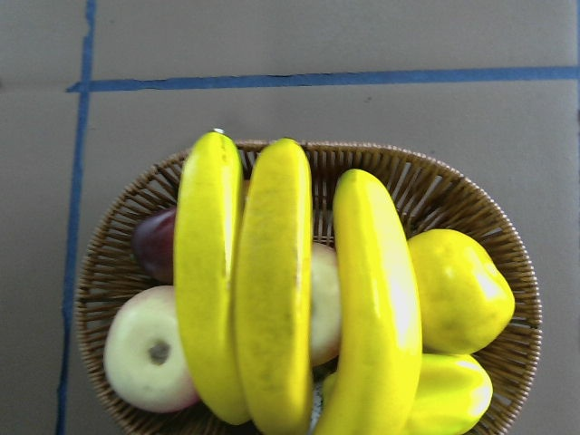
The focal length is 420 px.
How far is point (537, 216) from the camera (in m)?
0.309
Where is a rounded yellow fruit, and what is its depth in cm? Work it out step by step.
Position in the image: (459, 291)
Opposite edges: (454, 230), (474, 352)
Span in the image = √((474 - 454)² + (352 - 230)²) = 124 px
True span ≈ 7.3 cm
Distance = focal length · true span / span in the image = 420 · 7.3 / 124 = 24.7 cm
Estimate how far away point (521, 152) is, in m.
0.314
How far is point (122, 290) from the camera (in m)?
0.323
